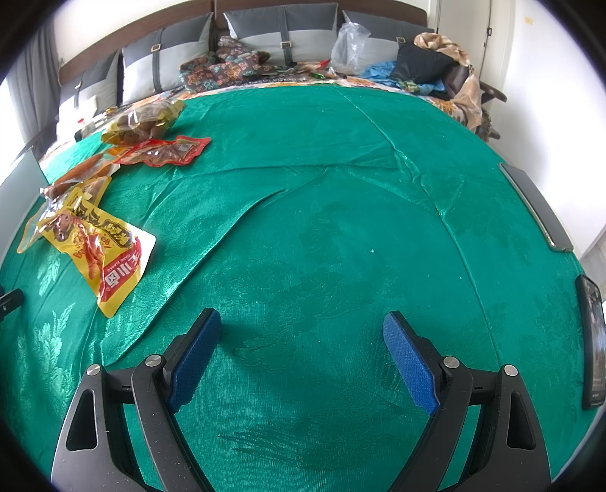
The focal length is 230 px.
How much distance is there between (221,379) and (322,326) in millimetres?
60

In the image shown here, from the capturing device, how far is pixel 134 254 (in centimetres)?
14.1

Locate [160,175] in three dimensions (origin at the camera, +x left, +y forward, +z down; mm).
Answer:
(151, 212, -82)

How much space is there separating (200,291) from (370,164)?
7.42 inches

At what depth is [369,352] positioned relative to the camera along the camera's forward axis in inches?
4.27

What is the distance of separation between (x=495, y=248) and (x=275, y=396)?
19.7 centimetres

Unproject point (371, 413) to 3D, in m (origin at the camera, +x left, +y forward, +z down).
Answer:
(-0.034, 0.089, 0.078)

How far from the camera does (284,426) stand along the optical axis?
0.09m

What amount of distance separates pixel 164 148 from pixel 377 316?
0.923ft

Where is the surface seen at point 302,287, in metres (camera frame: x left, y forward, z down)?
(-0.001, 0.133, 0.021)

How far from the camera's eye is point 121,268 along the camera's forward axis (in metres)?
0.13

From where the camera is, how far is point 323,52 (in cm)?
85.7

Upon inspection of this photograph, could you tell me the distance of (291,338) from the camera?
0.11 metres

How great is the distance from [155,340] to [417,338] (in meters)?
0.14

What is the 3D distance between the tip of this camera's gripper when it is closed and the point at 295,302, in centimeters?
0.9

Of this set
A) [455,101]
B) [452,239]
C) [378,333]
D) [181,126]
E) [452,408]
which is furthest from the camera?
[455,101]

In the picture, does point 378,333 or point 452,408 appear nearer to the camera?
point 452,408

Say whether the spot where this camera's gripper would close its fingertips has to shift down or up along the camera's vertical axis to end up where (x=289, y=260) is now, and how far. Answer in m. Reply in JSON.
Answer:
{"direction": "up", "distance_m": 0.031}

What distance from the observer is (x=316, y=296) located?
0.423ft

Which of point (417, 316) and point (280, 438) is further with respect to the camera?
point (417, 316)

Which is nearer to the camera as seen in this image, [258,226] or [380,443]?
[380,443]

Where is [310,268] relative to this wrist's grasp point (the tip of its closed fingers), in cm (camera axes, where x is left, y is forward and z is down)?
(-0.5, 1.1, -2.6)

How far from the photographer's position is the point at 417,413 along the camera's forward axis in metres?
0.09

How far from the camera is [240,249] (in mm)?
150

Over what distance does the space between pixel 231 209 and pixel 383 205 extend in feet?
0.39

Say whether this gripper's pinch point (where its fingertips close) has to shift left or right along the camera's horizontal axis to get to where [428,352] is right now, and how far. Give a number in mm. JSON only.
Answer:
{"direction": "right", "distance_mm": 49}

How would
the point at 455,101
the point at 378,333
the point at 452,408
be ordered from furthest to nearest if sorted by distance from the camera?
the point at 455,101, the point at 378,333, the point at 452,408
